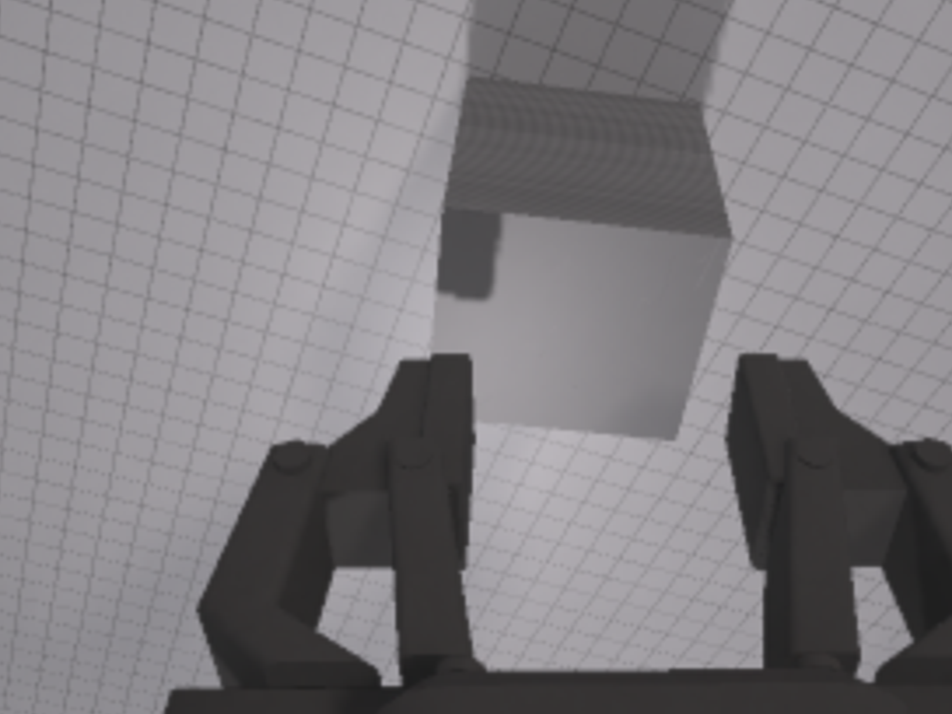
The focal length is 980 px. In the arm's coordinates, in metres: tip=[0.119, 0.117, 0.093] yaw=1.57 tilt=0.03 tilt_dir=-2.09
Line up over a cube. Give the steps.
Cube: pixel (579, 257)
Where the gripper would land: (599, 329)
Offset right in the picture: about -0.004 m
Offset up in the picture: about 0.015 m
Picture right, in the arm's axes = (cos(yaw), sin(yaw)) = (cos(1.57), sin(1.57)) = (0.001, 1.000)
Picture up, in the arm's axes = (-sin(yaw), cos(yaw)) = (-1.000, 0.001)
Move = offset right * picture right + offset up * picture up = -0.004 * (0.001, 1.000) + 0.015 * (-1.000, 0.001) = (-0.015, -0.004) m
New position = tip + move = (0.119, 0.117) + (-0.015, -0.004) = (0.104, 0.113) m
Distance to move = sqrt((-0.015)^2 + (-0.004)^2) = 0.016 m
Lined up already (within 0.02 m)? 0.016 < 0.02, so yes
